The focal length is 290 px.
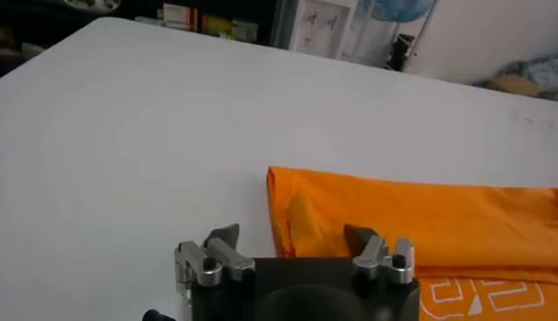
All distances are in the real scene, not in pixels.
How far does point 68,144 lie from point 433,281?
1.109 feet

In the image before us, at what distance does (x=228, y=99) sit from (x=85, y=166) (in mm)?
195

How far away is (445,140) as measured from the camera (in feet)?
1.422

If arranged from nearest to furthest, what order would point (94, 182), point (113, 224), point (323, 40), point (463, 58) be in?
point (113, 224), point (94, 182), point (323, 40), point (463, 58)

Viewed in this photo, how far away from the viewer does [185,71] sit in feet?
1.395

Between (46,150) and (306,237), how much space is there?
23.8cm

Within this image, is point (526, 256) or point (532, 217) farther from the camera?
point (532, 217)

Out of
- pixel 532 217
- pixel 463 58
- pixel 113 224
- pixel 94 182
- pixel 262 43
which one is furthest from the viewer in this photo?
pixel 463 58

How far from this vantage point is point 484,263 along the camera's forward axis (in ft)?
0.805

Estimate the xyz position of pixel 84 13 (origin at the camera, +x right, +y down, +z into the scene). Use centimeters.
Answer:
(-94.0, -72.9, 137.3)

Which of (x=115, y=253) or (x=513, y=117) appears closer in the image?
(x=115, y=253)

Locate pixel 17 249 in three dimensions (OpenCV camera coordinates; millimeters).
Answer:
(-167, 54, 182)

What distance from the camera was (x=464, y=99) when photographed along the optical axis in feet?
1.993

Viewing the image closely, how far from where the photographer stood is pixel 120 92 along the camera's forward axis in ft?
1.141

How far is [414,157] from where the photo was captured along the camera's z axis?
0.375m

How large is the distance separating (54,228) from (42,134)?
11.8 cm

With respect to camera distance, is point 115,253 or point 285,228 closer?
point 115,253

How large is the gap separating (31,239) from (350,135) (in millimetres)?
336

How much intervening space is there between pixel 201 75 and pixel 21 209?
288mm

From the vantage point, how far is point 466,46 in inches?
77.08

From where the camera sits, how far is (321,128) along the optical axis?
1.254ft

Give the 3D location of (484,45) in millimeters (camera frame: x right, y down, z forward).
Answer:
(1416, -822, 1966)

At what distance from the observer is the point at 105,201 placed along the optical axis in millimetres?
224
